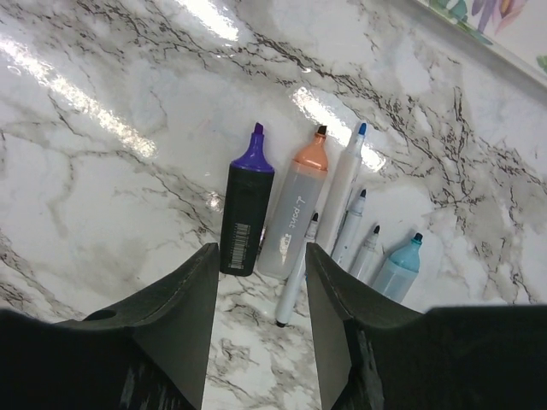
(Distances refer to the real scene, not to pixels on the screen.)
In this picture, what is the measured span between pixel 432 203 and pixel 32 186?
262 mm

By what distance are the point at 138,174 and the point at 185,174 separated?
2.9 centimetres

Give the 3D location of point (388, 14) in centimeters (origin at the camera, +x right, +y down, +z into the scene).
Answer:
(6.5, -11.1, 19.1)

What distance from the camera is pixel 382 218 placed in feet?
0.748

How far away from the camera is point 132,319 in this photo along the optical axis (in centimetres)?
7.1

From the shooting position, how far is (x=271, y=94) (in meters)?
0.201

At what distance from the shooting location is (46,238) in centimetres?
22.2

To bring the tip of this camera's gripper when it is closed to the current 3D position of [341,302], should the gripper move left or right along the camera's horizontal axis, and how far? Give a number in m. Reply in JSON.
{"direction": "right", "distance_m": 0.022}

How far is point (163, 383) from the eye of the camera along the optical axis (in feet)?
0.248

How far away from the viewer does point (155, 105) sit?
20.0 cm

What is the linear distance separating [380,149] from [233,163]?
9.4cm

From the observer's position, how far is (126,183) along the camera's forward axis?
0.699 ft

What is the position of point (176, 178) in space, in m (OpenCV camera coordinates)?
(-0.063, -0.018, 0.214)

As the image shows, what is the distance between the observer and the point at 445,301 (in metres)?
0.250

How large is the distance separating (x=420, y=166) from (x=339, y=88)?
74 mm

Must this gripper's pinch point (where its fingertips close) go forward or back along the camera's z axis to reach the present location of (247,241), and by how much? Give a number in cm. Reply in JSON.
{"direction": "forward", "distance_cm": 6.5}

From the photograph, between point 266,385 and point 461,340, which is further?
point 266,385

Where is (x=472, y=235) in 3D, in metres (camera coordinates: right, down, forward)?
(0.139, 0.020, 0.235)

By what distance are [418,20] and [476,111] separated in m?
0.067

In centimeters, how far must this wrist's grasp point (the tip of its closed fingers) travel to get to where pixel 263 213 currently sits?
6.4

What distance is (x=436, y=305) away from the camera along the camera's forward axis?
0.823 ft

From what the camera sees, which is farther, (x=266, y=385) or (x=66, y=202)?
(x=266, y=385)

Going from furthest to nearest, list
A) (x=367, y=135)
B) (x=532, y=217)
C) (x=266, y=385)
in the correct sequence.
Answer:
(x=266, y=385)
(x=532, y=217)
(x=367, y=135)

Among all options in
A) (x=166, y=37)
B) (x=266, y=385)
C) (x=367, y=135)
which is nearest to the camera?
(x=166, y=37)

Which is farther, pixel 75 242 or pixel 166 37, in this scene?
pixel 75 242

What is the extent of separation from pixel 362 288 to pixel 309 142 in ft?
0.438

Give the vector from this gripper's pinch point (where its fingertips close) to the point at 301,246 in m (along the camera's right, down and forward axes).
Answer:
(0.023, 0.006, 0.072)
